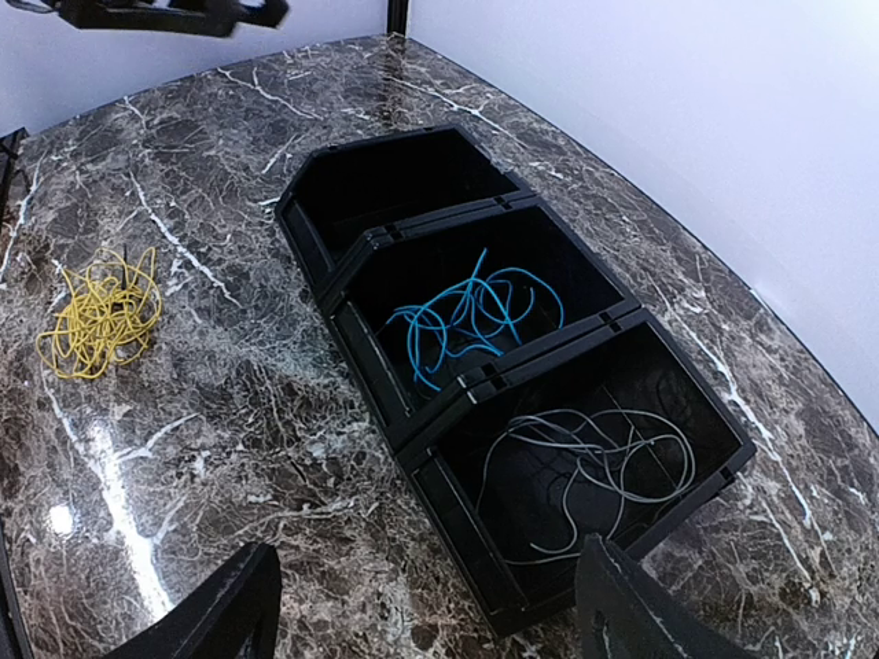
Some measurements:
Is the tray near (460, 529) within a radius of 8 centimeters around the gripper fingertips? nope
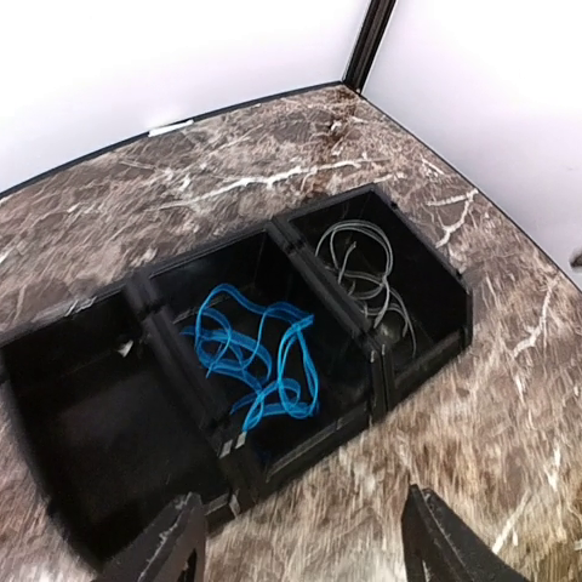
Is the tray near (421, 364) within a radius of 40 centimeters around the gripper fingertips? yep
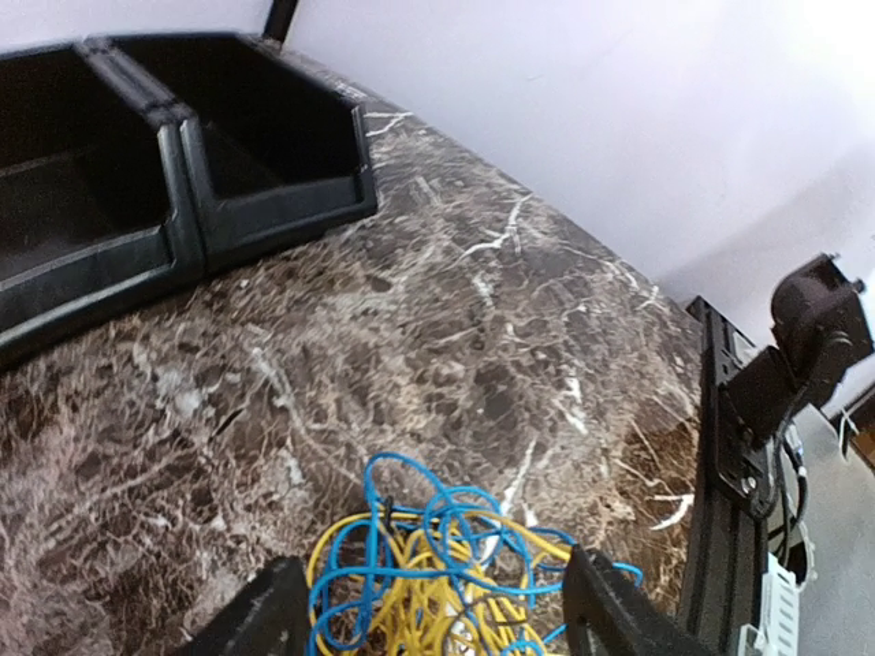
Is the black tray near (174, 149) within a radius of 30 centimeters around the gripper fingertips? yep
